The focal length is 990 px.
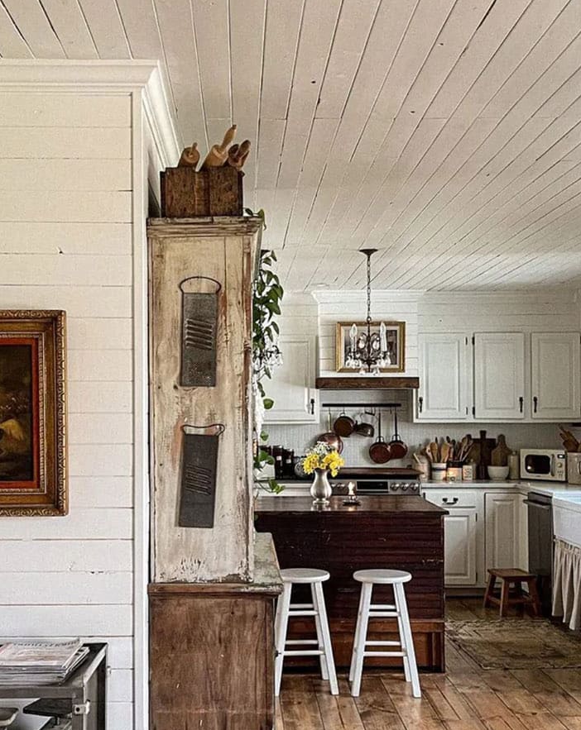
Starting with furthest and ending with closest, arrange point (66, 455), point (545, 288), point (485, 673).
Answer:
point (545, 288) > point (485, 673) > point (66, 455)

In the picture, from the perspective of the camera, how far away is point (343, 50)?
2.81 metres

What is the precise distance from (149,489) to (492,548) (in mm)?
5492

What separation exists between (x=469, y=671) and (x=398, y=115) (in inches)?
142

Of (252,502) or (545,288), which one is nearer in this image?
(252,502)

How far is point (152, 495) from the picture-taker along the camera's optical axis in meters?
3.08

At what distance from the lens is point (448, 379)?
841 centimetres

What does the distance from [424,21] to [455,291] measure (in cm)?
585

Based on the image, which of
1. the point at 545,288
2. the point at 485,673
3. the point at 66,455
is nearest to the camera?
the point at 66,455

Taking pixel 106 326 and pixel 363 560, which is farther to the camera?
pixel 363 560

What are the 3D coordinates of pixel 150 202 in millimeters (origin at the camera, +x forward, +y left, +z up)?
(3396, 484, 558)

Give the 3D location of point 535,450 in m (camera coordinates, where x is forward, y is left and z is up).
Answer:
(8.32, -2.04, -0.72)

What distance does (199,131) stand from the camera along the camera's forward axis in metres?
3.65

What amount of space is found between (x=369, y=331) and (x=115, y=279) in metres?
5.25

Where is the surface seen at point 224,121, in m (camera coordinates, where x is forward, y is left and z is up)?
(3.49, 0.23, 0.85)

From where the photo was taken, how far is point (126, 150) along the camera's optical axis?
2.99 m

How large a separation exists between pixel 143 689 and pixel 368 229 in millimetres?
3168

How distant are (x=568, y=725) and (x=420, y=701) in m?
0.77

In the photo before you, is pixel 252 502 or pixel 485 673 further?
pixel 485 673

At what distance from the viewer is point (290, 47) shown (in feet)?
9.12

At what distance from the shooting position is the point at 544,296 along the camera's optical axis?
846 cm

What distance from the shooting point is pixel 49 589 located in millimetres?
2913

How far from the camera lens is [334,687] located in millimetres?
5319
